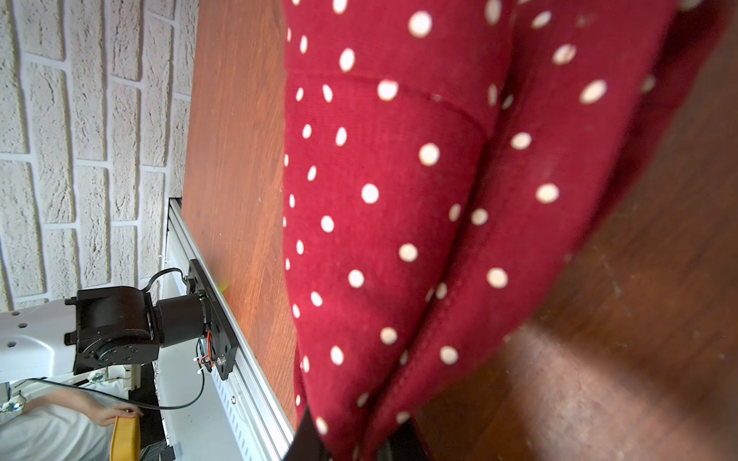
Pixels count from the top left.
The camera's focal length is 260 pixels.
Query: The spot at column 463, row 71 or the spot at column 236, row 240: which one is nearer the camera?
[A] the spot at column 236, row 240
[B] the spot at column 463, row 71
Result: B
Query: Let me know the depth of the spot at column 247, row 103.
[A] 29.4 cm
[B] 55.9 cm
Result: A
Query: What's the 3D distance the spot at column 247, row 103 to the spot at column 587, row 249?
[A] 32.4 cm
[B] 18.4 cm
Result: A
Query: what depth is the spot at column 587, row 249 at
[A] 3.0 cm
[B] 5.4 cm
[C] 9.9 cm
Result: C
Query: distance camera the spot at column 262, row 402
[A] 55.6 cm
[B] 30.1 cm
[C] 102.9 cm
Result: B
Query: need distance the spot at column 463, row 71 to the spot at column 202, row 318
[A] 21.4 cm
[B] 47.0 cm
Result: B
